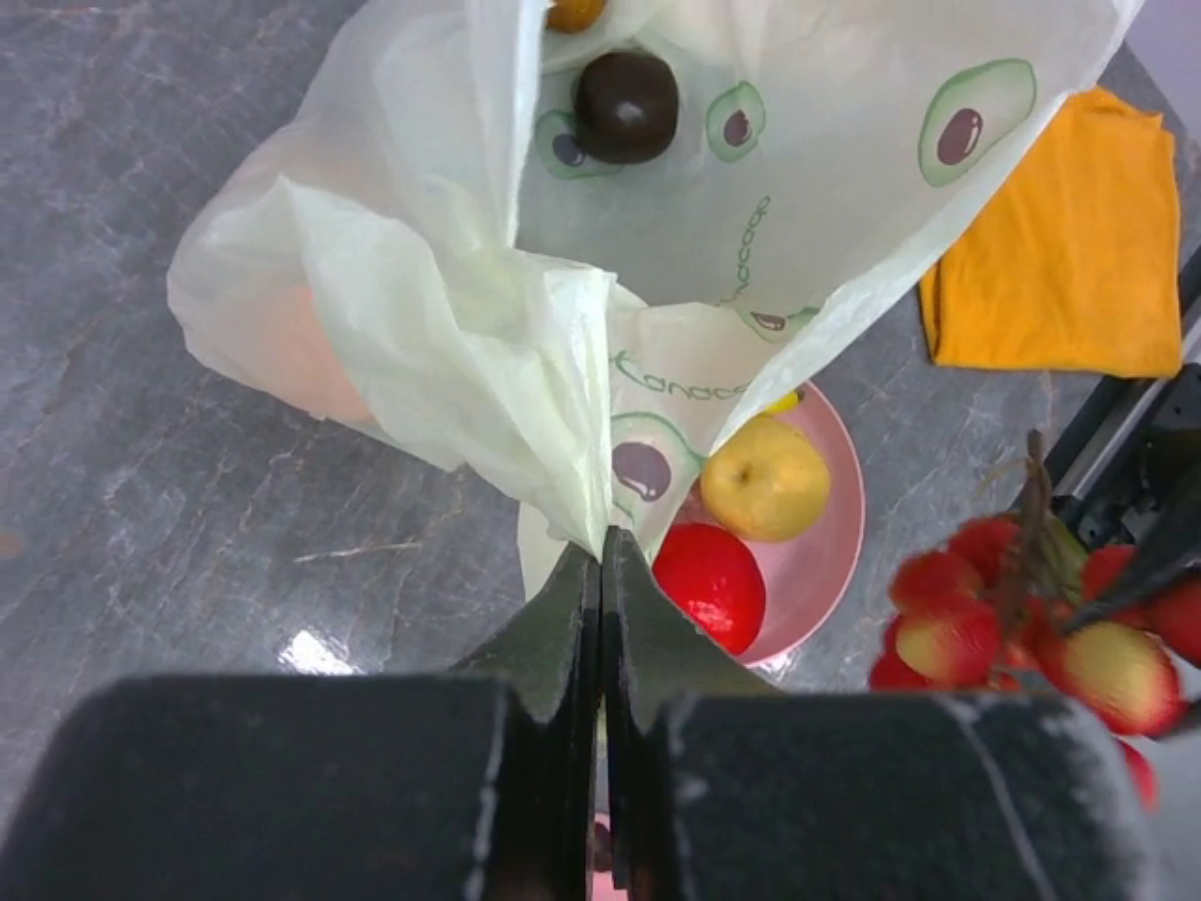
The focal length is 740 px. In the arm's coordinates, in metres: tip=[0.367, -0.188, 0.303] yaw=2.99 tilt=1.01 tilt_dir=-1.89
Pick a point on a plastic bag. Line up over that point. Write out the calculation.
Plastic bag: at (406, 267)
Going straight down, the gripper lands at: (479, 539)
Offset right in the picture ≈ -0.040 m
Offset up in the picture ≈ 0.054 m
Picture right, in the arm's axes = (cos(yaw), sin(yaw)) = (cos(2.99), sin(2.99)) = (-0.989, 0.151)
Picture up, in the arm's axes = (-sin(yaw), cos(yaw)) = (-0.151, -0.989)
Move = offset right × picture right + offset up × picture up = -0.040 × (-0.989, 0.151) + 0.054 × (-0.151, -0.989) = (0.031, -0.059) m
Target = tip + move = (0.367, -0.188) + (0.031, -0.059) = (0.398, -0.247) m
Distance to move = √(0.031² + (-0.059)²) = 0.067 m
Lined up before the move (within 0.02 m)? 0.067 ≥ 0.02, so no
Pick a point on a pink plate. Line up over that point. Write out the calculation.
Pink plate: at (807, 571)
Going straight down, the gripper lands at: (479, 539)
Offset right in the picture ≈ 0.210 m
Offset up in the picture ≈ -0.021 m
Picture right, in the arm's axes = (cos(yaw), sin(yaw)) = (cos(2.99), sin(2.99)) = (-0.989, 0.151)
Picture up, in the arm's axes = (-sin(yaw), cos(yaw)) = (-0.151, -0.989)
Move = offset right × picture right + offset up × picture up = 0.210 × (-0.989, 0.151) + (-0.021) × (-0.151, -0.989) = (-0.205, 0.052) m
Target = tip + move = (0.367, -0.188) + (-0.205, 0.052) = (0.162, -0.136) m
Distance to move = √((-0.205)² + 0.052²) = 0.211 m
Lined up before the move (within 0.02 m)? 0.211 ≥ 0.02, so no
